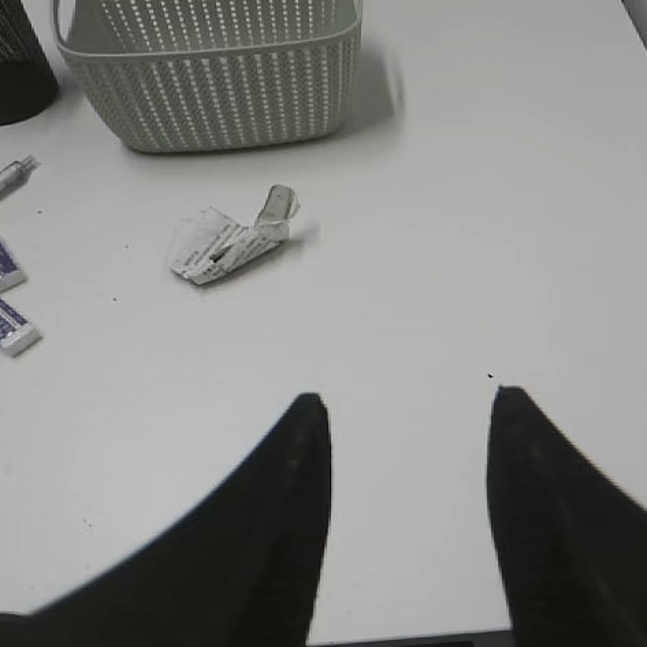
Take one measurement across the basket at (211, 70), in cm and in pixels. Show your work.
Real span ≈ 24.4 cm
Edge pixels: (74, 77), (389, 77)
Span in pixels = 389 − 74 = 315 px
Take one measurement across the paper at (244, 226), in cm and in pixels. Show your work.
Real span ≈ 9.5 cm
Edge pixels: (169, 270), (296, 197)
Span in pixels = √((296 − 169)² + (270 − 197)²) = 146 px
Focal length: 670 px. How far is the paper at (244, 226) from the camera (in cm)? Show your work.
Depth = focal length × real span ÷ span in pixels = 670 × 9.5 ÷ 146 = 43.6 cm
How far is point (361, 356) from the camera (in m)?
0.398
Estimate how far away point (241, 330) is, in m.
0.409
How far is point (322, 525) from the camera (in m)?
0.109
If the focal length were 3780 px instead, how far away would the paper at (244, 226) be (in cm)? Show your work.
Depth = focal length × real span ÷ span in pixels = 3780 × 9.5 ÷ 146 = 246.0 cm
